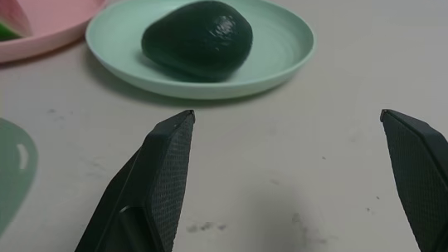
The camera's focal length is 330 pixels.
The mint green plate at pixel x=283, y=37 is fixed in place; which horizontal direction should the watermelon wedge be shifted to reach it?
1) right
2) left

1

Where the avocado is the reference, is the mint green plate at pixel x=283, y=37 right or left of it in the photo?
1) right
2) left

1

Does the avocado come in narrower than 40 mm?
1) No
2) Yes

1

